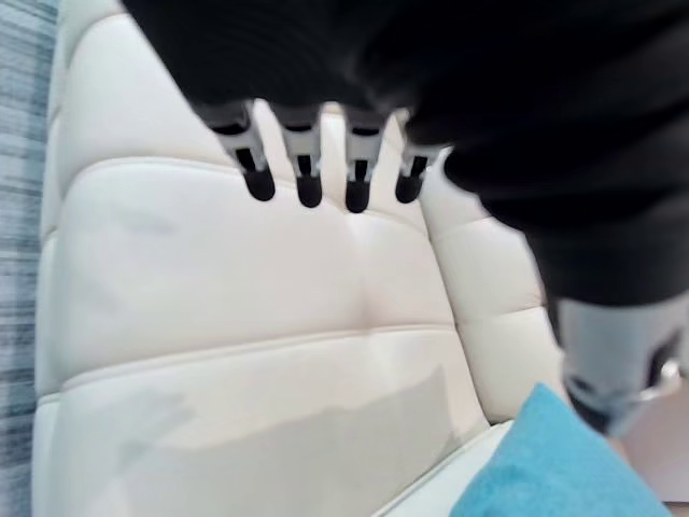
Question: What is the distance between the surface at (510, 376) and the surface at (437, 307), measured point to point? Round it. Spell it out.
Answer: Seven inches.

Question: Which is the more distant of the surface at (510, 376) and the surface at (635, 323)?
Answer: The surface at (510, 376).

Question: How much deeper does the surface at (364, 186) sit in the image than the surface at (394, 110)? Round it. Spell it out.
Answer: Four inches.

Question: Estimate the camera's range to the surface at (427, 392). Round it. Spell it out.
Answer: Nineteen inches.

